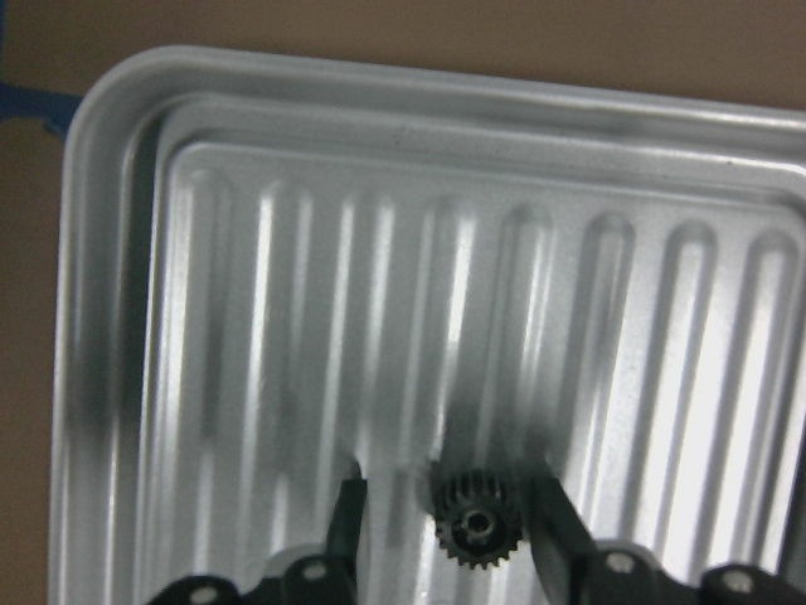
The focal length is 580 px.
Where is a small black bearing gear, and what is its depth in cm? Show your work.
Pixel: (476, 517)
Opposite edges: (436, 528), (517, 512)
Size in pixels = √((517 − 436)² + (528 − 512)²) = 83 px
Real size ≈ 2.0 cm
Distance = focal length × real size / size in pixels = 580 × 2.0 / 83 = 14.0 cm
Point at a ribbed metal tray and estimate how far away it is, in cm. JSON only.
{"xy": [329, 264], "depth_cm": 14.7}
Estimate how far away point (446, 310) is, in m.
0.148
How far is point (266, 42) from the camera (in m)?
0.143
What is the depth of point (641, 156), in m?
0.142
